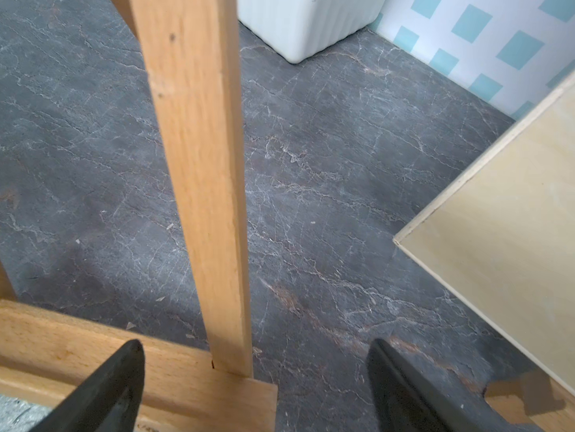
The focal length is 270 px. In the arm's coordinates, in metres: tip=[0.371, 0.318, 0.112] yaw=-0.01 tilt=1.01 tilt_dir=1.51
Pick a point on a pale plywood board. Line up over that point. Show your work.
Pale plywood board: at (527, 237)
Going straight down, the gripper lands at: (245, 372)
Offset right in the image ≈ 0.141 m
Offset up in the image ≈ 0.057 m
Image right, in the arm's axes = (cos(yaw), sin(yaw)) = (cos(-0.01), sin(-0.01)) = (1.000, -0.010)
Image up, in the arm's axes = (-sin(yaw), cos(yaw)) = (0.010, 1.000)
Move = offset right · image right + offset up · image up = 0.141 · (1.000, -0.010) + 0.057 · (0.010, 1.000) = (0.142, 0.056) m
Target = tip + move = (0.371, 0.318) + (0.142, 0.056) = (0.513, 0.374) m
Distance to move = √(0.142² + 0.056²) = 0.153 m
Lined up to begin with (within 0.02 m)? 0.153 ≥ 0.02, so no
